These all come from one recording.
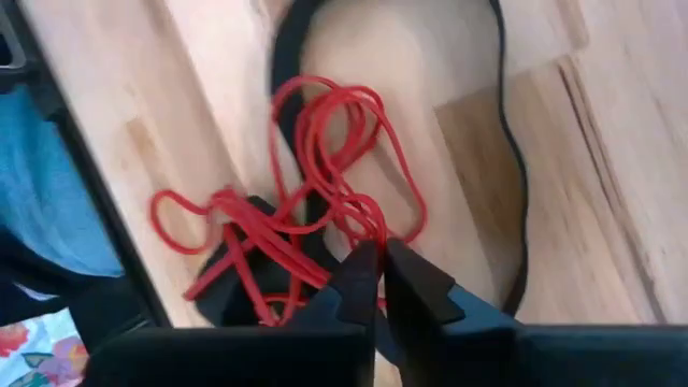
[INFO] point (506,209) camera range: 11 centimetres.
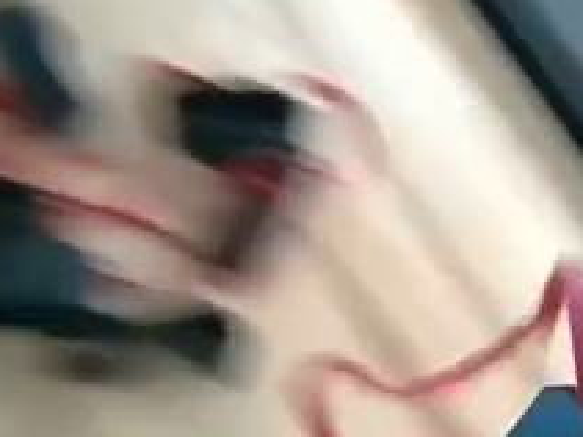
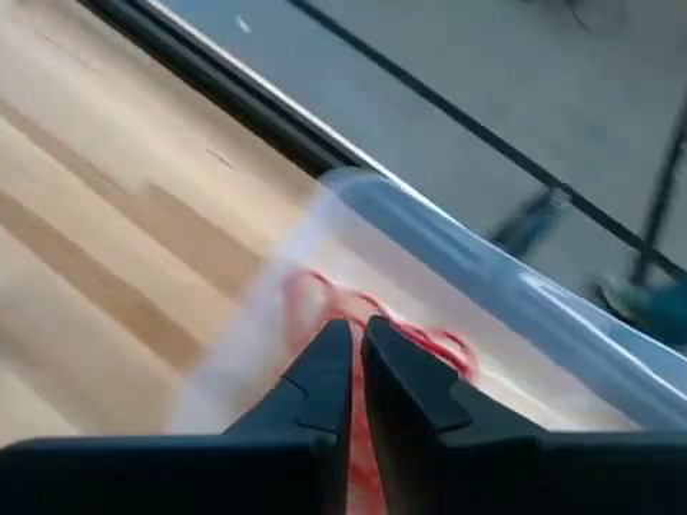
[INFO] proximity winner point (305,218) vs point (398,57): Point (305,218).
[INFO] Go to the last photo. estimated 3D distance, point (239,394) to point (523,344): 17 centimetres.
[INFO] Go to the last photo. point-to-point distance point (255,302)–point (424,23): 201 centimetres.
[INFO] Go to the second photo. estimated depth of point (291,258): 32 centimetres.
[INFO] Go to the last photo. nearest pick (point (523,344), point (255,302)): Point (255,302).
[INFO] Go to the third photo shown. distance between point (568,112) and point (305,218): 201 centimetres.
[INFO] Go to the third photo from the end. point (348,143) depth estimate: 12 centimetres.
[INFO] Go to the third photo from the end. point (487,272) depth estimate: 12 centimetres.
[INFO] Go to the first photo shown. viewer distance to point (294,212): 14 centimetres.
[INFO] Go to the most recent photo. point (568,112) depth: 195 centimetres.
